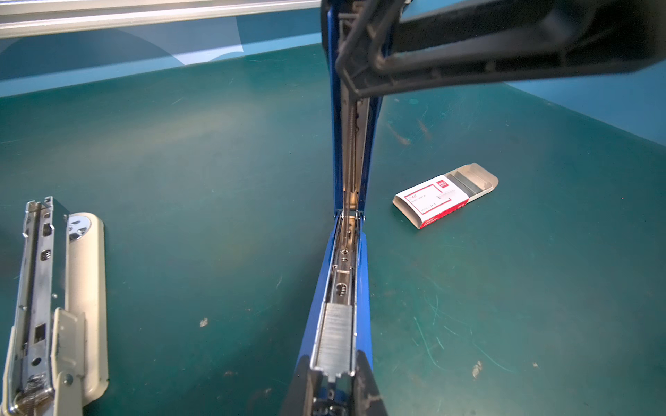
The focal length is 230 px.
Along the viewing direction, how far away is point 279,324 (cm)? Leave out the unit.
16.3
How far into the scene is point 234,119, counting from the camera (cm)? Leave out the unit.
31.2
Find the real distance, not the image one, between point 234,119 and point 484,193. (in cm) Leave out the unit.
31.6
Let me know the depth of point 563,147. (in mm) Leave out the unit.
326
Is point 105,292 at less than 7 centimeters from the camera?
no
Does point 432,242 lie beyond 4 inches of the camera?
yes
